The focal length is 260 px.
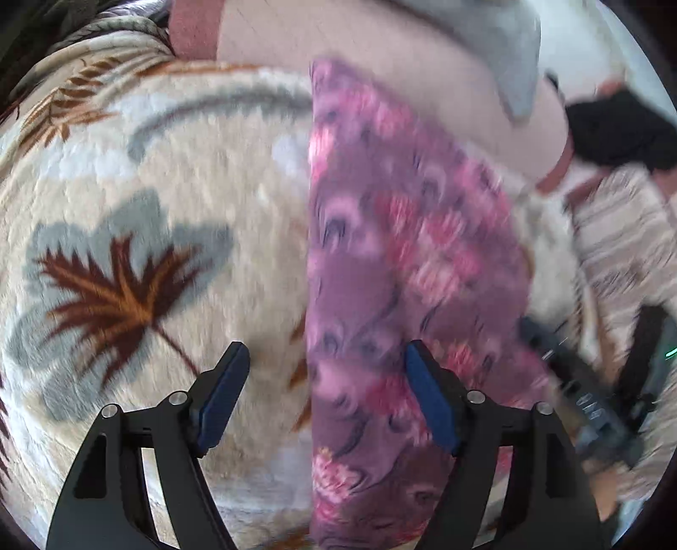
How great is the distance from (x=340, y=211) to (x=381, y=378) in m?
0.082

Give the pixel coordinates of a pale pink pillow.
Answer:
[381,46]

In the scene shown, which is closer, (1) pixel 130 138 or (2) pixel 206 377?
(2) pixel 206 377

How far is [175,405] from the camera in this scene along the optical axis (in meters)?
0.065

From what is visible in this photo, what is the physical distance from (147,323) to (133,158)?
101 millimetres

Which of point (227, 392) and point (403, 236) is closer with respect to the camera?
point (227, 392)

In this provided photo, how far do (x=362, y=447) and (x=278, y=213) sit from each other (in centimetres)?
11.9

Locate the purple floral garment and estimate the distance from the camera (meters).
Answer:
[405,253], 0.133 meters

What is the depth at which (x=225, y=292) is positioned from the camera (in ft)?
0.370

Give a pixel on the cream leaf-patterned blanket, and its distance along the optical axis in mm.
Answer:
[140,178], 110 mm

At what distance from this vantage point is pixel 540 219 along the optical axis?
11.58 inches

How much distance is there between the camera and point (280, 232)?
0.130 m

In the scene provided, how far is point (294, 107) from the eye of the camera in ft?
0.580

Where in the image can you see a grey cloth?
(486,38)

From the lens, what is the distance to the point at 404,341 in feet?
0.375

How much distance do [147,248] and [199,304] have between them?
41 millimetres

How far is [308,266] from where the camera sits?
126mm

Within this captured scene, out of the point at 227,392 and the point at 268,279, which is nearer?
the point at 227,392

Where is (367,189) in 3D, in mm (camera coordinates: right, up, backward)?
(21, 48, -136)

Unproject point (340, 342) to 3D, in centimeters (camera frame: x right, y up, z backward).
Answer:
(0.5, -2.7, -10.7)

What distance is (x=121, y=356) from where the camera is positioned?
0.084 meters
